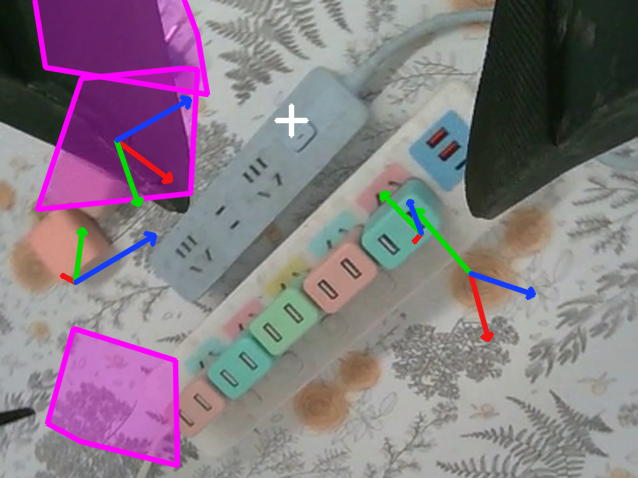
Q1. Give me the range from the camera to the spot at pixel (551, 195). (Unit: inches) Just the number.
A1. 14.9

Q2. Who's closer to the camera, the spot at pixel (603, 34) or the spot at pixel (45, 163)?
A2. spot at pixel (603, 34)

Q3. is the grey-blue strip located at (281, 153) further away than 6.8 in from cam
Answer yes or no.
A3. yes

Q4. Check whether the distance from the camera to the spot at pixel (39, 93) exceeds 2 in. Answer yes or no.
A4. yes

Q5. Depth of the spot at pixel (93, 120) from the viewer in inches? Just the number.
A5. 3.5

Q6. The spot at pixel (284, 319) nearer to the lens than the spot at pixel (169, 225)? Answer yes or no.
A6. yes

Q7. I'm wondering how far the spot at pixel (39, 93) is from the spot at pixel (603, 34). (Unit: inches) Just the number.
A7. 2.8

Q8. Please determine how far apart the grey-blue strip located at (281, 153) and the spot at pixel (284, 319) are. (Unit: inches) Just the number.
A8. 4.0

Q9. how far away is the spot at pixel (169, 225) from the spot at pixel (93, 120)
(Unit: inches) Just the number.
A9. 14.1

